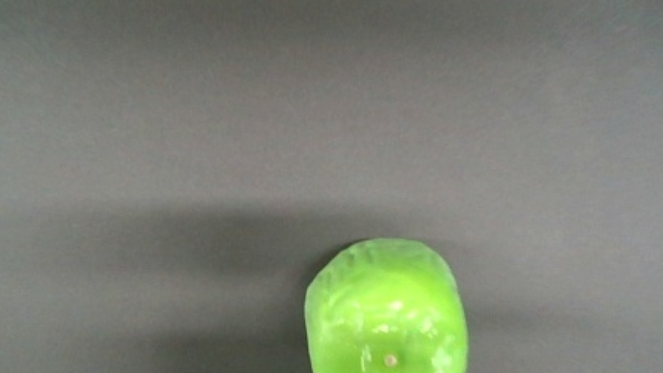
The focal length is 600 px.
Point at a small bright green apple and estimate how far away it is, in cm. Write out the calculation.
Pixel: (384, 322)
Edge pixels: (309, 343), (464, 324)
Size in pixels = √((464 - 309)² + (343 - 324)²) = 156 px
Real size ≈ 5.8 cm
Distance from the camera = focal length · real size / size in pixels = 600 · 5.8 / 156 = 22.3 cm
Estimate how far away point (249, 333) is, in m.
0.286
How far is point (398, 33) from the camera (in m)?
0.269
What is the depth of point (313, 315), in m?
0.233
